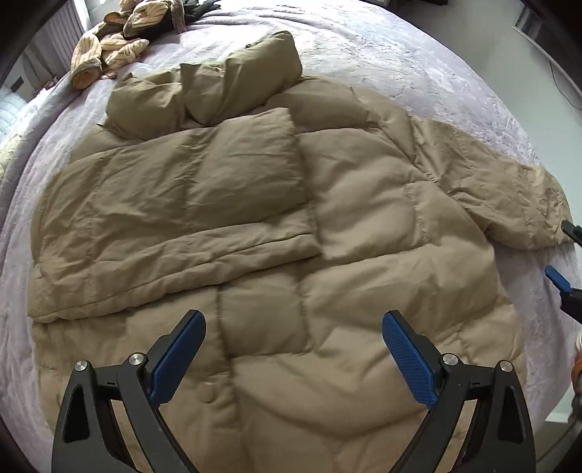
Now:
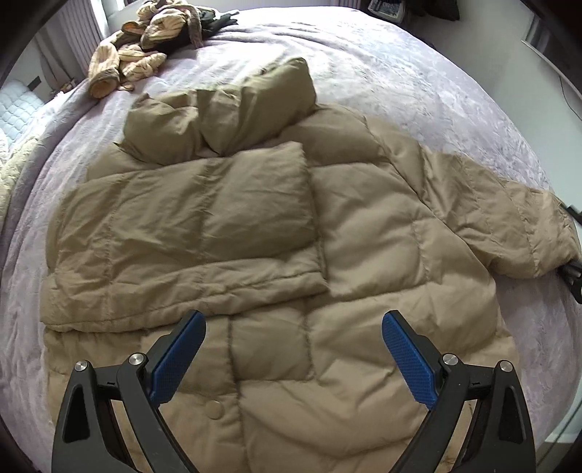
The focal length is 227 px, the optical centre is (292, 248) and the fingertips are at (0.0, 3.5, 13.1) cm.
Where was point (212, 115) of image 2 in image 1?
[197, 87]
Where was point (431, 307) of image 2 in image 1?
[432, 269]
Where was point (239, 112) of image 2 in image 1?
[224, 83]
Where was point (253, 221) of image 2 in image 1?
[240, 184]
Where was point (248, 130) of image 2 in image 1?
[234, 99]
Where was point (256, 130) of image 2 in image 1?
[241, 100]
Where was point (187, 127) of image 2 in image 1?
[171, 101]
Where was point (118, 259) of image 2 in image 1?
[101, 236]
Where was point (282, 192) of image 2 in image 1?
[269, 154]
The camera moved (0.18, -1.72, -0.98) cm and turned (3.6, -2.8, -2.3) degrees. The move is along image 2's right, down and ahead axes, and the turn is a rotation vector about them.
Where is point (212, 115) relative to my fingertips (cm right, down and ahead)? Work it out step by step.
Same point in image 1: (197, 87)
Lens distortion: too large to triangulate
Estimated depth ≈ 20.0 cm
Right of the camera ≈ -8.5 cm
Down from the camera ≈ -14.1 cm
Offset = (right, down, depth) − fingertips = (-8.5, -14.1, 20.0) − (0.0, 3.5, 13.1) = (-8.5, -17.6, 6.9) cm
Between the fingers? no
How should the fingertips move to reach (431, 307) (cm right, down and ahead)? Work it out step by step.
Same point in image 1: (432, 269)
Lens distortion: too large to triangulate
Estimated depth ≈ 14.9 cm
Right of the camera ≈ 10.9 cm
Down from the camera ≈ 4.6 cm
Offset = (right, down, depth) − fingertips = (10.9, 4.6, 14.9) − (0.0, 3.5, 13.1) = (10.9, 1.1, 1.8) cm
Between the fingers? no
